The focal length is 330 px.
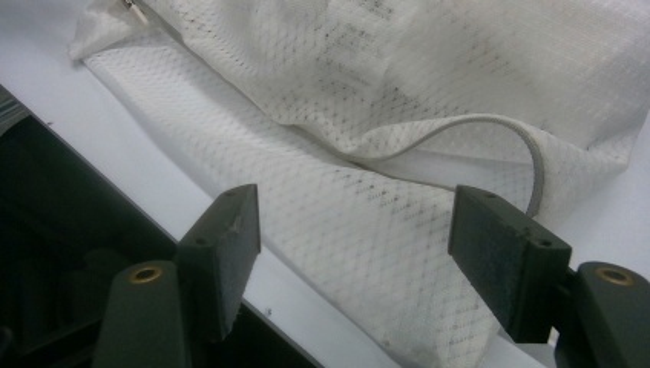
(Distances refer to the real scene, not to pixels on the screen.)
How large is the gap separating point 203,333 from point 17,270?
0.951 ft

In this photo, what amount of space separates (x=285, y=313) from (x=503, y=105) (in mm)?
163

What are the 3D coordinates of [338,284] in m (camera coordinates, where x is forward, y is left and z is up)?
(0.165, -0.007, -0.050)

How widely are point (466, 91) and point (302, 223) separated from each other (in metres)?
0.12

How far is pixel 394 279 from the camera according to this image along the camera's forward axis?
163mm

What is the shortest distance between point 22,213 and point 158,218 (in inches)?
7.36

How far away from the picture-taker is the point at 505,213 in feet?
0.27

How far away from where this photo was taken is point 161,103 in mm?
236

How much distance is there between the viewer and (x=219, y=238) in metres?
0.07

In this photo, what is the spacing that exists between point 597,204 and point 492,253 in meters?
0.17

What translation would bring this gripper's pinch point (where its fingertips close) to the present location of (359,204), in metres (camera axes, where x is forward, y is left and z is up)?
(0.068, -0.010, -0.005)

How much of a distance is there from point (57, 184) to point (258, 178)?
0.525 ft

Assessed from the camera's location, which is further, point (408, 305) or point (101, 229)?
point (101, 229)

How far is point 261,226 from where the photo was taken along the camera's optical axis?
18.2 cm

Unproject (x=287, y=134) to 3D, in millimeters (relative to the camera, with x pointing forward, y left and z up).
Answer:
(217, 24, 32)

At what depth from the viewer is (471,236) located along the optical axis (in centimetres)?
9.2

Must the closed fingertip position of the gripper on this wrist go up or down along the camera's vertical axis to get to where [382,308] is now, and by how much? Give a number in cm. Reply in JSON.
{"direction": "down", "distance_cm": 5.3}

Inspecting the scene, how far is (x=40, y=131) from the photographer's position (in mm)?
227

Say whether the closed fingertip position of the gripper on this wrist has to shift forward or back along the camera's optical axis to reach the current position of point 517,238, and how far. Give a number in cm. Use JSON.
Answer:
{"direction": "back", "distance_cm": 4.0}

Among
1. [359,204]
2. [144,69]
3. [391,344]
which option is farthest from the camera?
[144,69]

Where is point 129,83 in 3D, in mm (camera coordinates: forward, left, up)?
(247, 145, 75)

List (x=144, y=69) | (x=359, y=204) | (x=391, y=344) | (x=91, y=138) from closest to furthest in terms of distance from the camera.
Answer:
(x=391, y=344) < (x=359, y=204) < (x=91, y=138) < (x=144, y=69)

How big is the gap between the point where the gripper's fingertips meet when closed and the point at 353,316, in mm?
74

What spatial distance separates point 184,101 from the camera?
0.777ft

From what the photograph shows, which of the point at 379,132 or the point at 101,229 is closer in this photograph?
the point at 379,132

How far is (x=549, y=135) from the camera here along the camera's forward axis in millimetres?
148

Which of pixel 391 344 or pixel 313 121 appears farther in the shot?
pixel 313 121
